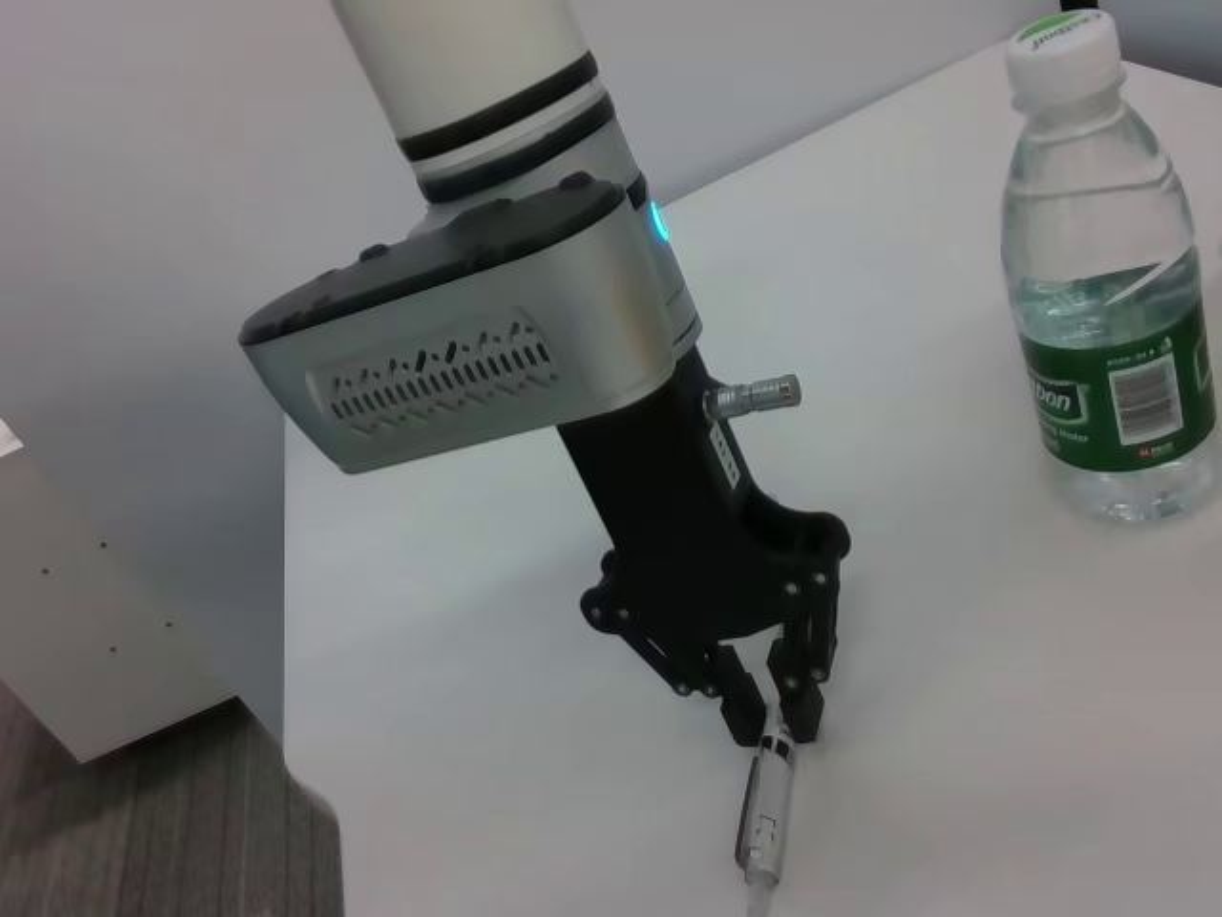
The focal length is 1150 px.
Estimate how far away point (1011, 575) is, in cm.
42.4
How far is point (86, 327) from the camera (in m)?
0.775
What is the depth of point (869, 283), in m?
0.635
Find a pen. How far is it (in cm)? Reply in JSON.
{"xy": [764, 828], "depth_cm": 36.4}
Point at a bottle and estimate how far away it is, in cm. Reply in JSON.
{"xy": [1108, 289], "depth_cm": 36.8}
